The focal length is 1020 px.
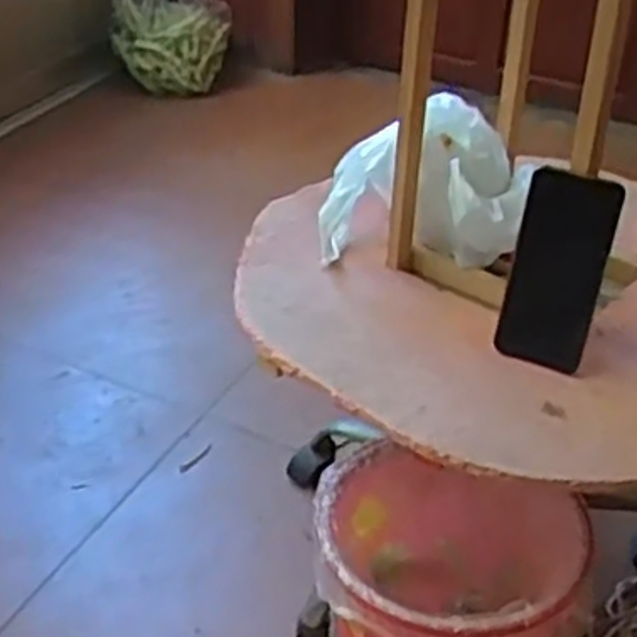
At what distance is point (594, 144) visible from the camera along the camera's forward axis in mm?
778

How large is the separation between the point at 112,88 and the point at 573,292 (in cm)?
157.8

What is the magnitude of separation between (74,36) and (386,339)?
141.6 centimetres

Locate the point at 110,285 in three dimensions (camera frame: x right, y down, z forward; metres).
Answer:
(-0.330, -0.052, 1.630)

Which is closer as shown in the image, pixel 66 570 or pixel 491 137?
pixel 491 137

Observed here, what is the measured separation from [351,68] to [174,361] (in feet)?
3.201

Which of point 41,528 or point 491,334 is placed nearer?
point 491,334

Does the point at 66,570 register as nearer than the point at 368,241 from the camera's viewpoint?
No

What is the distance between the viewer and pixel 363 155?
3.019 feet

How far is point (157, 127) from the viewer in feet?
7.132

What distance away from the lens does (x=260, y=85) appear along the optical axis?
2.199 meters

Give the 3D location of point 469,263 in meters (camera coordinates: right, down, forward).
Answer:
(0.142, -0.052, 0.958)

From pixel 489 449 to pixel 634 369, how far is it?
163mm

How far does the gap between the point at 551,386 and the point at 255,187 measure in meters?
1.403

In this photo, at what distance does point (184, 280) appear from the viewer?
1641mm

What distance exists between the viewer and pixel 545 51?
3.111ft

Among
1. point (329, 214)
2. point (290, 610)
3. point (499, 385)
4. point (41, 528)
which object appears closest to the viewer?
point (499, 385)

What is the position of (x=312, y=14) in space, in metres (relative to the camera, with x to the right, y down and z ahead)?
(-0.011, -0.633, 2.151)

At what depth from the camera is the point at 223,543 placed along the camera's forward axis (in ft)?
3.908

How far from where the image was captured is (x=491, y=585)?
100.5 centimetres

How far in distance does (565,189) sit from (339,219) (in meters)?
0.226

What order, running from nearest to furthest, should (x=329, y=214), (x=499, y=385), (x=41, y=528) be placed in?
1. (x=499, y=385)
2. (x=329, y=214)
3. (x=41, y=528)

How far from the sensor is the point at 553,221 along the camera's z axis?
0.798 m
